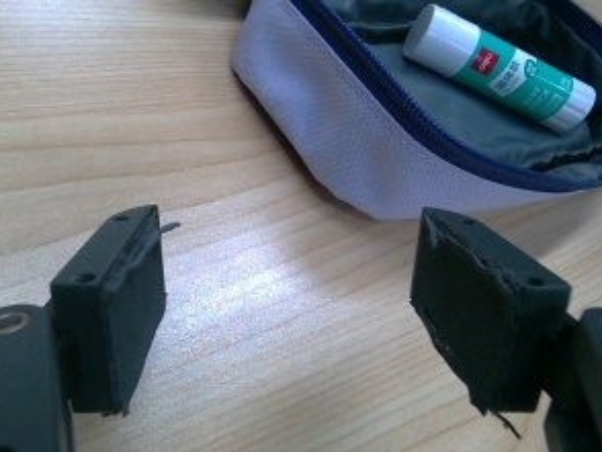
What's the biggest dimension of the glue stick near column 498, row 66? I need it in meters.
About 0.101 meters.
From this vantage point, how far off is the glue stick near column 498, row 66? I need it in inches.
About 8.3 inches.
